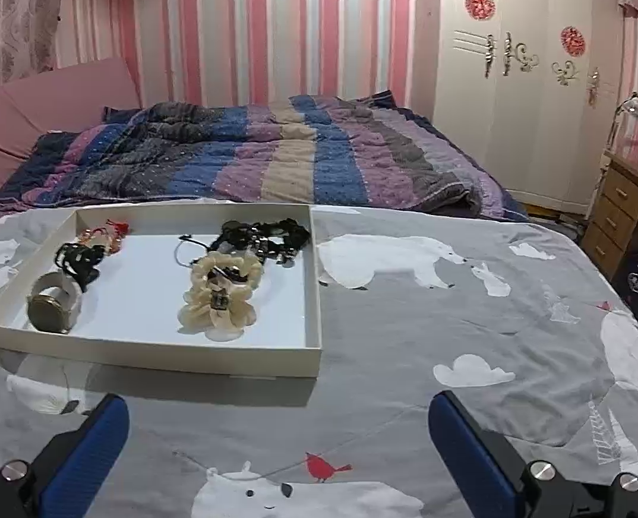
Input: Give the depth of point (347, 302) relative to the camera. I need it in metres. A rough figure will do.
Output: 0.4
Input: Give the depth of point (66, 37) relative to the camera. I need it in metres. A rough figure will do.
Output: 1.7
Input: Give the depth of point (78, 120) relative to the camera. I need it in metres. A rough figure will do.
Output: 1.8
